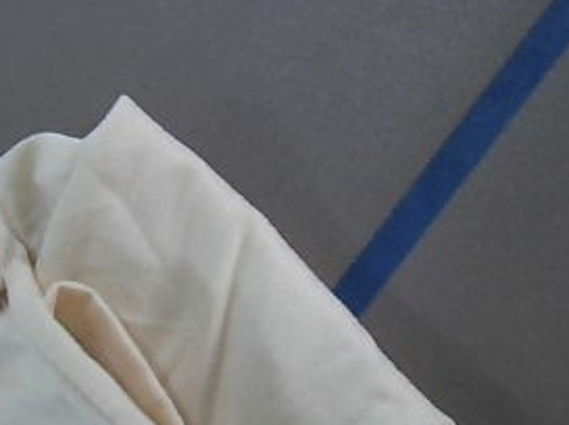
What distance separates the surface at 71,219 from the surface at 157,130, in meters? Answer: I'd say 0.031 meters.
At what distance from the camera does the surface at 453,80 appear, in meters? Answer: I'd say 0.230 meters.
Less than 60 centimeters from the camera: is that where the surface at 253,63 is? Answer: Yes.
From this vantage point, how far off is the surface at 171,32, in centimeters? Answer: Depth: 27.2 centimeters.
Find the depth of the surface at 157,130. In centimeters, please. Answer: Somewhere near 25.1 centimeters.
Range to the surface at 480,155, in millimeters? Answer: The camera is 223 millimeters from the surface at 480,155.
